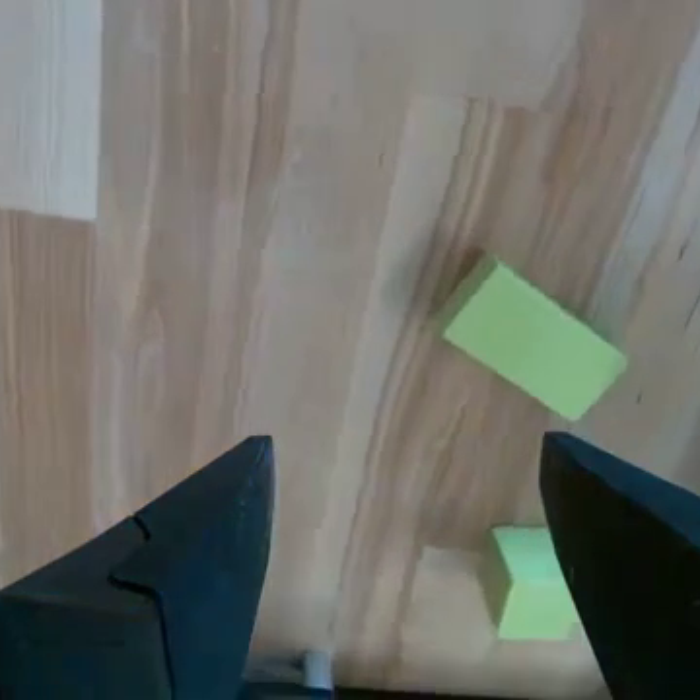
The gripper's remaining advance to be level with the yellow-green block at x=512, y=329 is 10.1 cm.
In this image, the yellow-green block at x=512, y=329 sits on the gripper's right.
